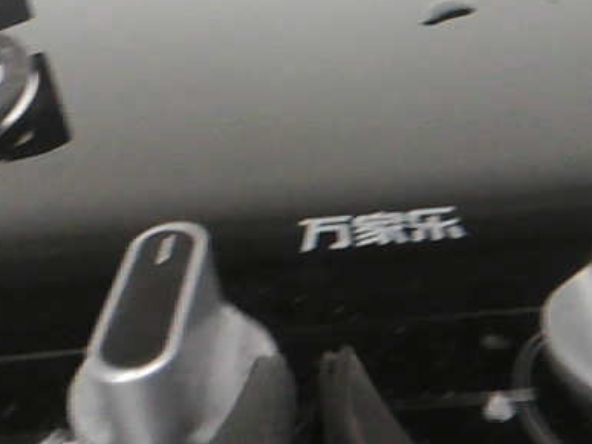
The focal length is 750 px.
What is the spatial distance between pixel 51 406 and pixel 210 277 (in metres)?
0.055

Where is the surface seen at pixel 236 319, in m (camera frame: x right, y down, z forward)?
(-0.013, 0.021, 0.166)

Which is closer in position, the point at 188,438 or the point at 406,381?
the point at 188,438

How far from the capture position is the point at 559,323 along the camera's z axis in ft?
0.507

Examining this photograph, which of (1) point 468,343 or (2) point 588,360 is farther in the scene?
(1) point 468,343

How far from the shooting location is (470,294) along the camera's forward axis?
197mm

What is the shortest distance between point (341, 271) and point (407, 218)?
0.103ft

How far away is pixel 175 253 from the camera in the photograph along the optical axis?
15.6 cm

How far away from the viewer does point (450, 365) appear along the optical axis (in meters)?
0.177

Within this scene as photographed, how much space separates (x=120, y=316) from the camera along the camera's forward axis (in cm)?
14.2

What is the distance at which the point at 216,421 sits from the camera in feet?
0.478

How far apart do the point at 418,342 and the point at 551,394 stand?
3.3cm

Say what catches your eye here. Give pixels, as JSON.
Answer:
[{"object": "black glass hob", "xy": [279, 120]}]

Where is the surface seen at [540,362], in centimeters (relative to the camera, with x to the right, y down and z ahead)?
(5.6, 3.2, 17.5)

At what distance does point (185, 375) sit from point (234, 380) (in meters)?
0.017

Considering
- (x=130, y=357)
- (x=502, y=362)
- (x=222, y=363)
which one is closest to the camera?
(x=130, y=357)

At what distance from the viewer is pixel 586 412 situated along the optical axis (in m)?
0.161

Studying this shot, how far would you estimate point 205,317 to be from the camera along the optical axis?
153 mm
